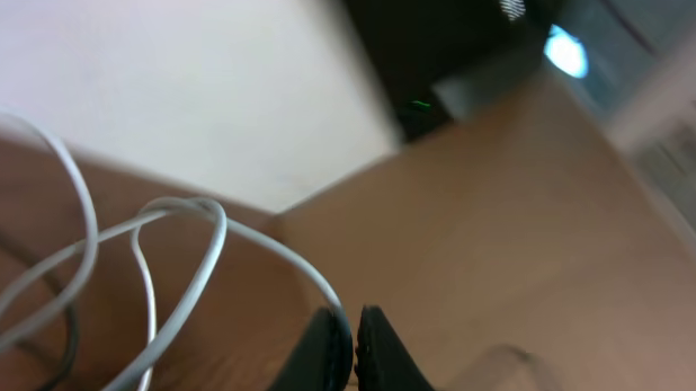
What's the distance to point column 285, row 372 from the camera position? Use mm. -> 62 mm
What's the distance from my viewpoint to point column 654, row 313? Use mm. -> 684 mm
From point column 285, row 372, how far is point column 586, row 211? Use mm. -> 856 mm
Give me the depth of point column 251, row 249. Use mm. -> 757 mm
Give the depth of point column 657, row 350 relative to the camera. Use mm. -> 673 mm
